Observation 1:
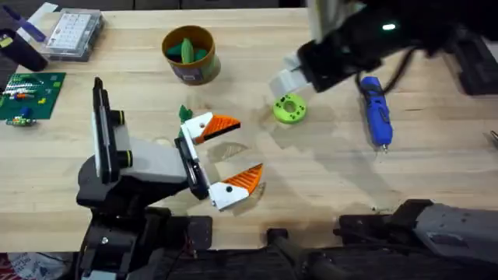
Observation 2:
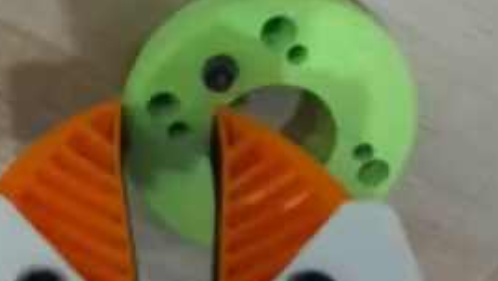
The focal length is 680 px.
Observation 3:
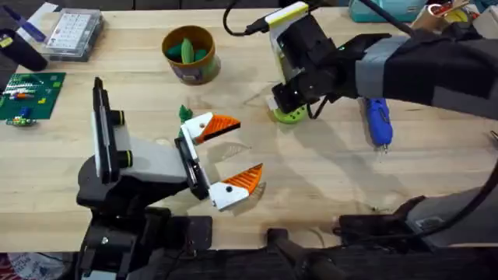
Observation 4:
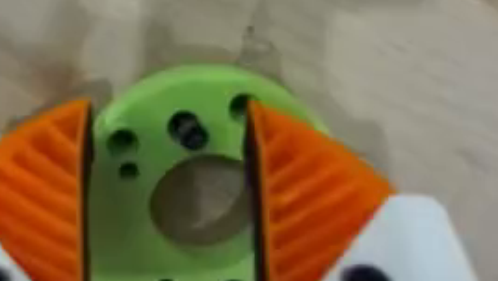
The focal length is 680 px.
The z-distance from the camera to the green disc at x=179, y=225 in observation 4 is 23.5 centimeters.
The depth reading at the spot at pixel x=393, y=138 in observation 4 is 24.3 centimeters.
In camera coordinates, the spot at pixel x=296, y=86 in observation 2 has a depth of 21.7 centimeters.
